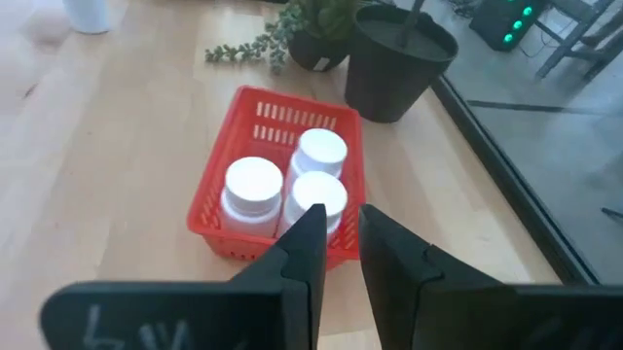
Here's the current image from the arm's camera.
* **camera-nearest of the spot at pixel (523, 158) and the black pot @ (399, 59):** the black pot @ (399, 59)
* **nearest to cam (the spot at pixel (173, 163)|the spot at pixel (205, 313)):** the spot at pixel (205, 313)
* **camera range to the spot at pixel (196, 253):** 0.233 metres
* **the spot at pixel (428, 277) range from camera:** 0.062 metres
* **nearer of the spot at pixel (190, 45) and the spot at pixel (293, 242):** the spot at pixel (293, 242)
